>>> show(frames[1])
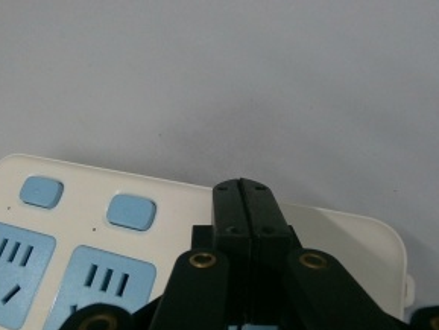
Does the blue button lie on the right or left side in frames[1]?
Left.

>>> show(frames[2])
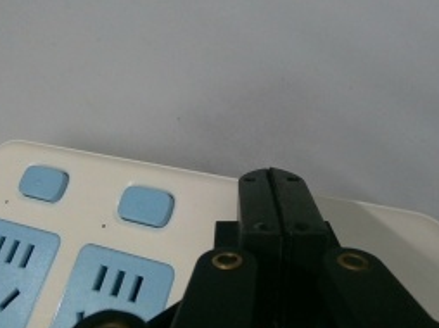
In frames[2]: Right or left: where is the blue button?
Left.

